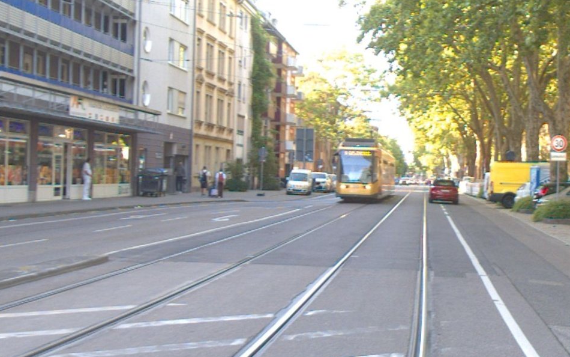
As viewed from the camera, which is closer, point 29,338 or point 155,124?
point 29,338

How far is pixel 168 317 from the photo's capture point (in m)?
10.4

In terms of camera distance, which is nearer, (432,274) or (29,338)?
(29,338)

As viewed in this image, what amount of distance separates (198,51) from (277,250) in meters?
47.0

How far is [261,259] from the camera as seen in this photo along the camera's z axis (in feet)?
57.4

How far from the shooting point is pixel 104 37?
46.2 m

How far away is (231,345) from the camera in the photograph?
8.84 metres

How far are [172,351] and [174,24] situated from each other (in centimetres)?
5103

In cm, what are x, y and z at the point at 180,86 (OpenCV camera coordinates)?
(-638, -535, 5996)

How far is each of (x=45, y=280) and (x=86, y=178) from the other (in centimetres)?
3040

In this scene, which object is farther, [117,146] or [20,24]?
[117,146]

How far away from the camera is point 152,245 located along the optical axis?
67.5 ft

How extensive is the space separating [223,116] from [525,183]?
28511 millimetres

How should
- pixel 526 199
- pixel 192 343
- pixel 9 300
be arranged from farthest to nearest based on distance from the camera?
1. pixel 526 199
2. pixel 9 300
3. pixel 192 343

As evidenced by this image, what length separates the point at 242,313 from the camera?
10722 mm

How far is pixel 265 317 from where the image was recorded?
418 inches

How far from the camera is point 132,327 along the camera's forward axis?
31.8 feet

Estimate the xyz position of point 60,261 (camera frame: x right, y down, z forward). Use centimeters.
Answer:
(-386, 136, 1708)

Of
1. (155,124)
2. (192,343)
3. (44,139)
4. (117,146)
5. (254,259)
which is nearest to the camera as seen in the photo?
(192,343)

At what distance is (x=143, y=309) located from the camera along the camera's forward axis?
435 inches

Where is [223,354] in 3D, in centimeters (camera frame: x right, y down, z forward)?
(-52, 144, 842)

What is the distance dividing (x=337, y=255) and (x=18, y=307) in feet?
27.8

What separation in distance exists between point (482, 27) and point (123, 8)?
18.7m
